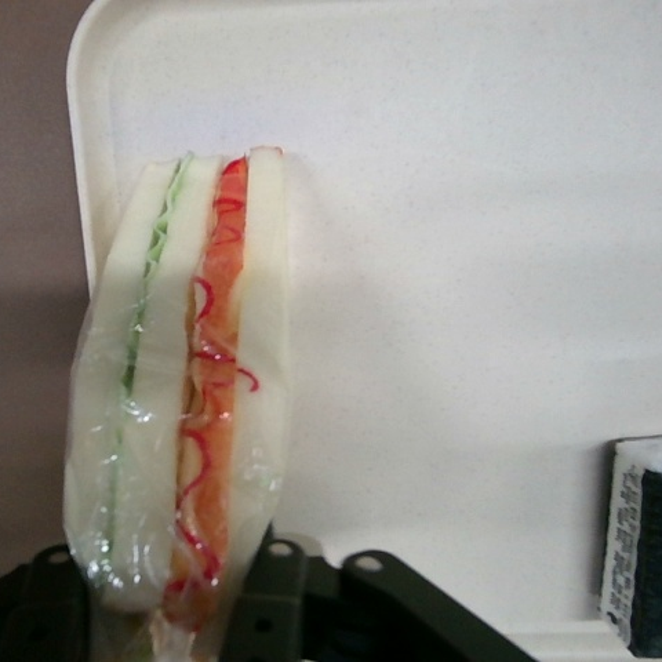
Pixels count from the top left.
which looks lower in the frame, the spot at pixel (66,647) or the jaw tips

the spot at pixel (66,647)

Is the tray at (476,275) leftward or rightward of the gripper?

right

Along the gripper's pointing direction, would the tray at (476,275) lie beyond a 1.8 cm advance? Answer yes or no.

yes

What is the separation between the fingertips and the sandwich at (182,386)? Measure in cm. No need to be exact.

6 cm

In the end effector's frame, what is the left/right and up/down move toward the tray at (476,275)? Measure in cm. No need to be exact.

right: 9 cm and up: 7 cm

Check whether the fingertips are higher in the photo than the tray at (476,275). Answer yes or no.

no

